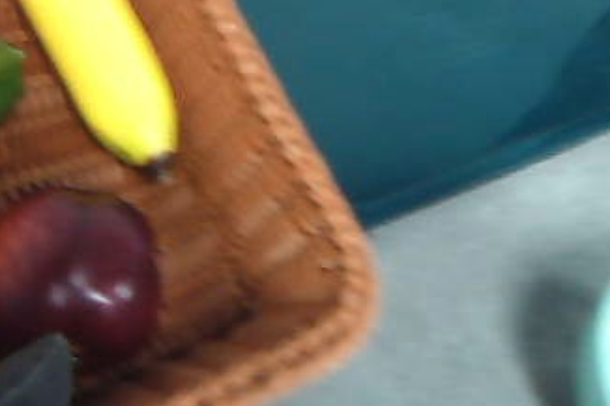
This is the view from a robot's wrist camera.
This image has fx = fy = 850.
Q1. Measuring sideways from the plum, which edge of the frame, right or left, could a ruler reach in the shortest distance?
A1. Left

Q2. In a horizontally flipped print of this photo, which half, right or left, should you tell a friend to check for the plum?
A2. Right

